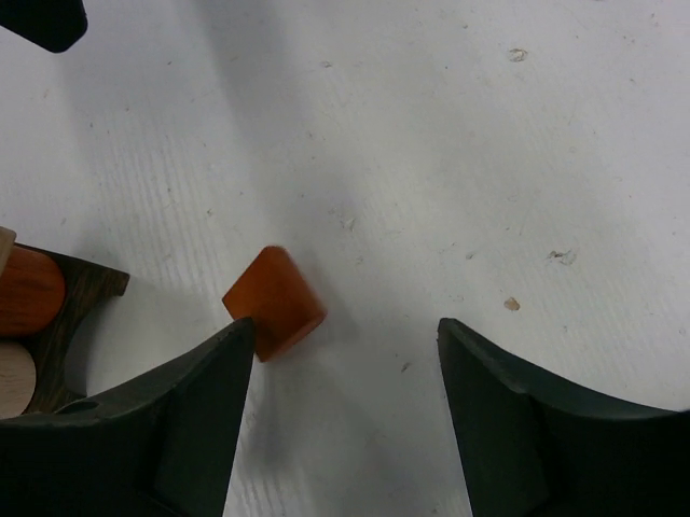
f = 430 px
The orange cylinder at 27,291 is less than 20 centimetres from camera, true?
Yep.
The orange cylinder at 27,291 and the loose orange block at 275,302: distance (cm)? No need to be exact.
7 centimetres.
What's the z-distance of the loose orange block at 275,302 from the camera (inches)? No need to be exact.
6 inches.
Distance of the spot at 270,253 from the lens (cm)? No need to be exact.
15 centimetres.
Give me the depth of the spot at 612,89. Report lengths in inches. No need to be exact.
7 inches.
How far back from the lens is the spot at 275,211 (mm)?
173 millimetres.
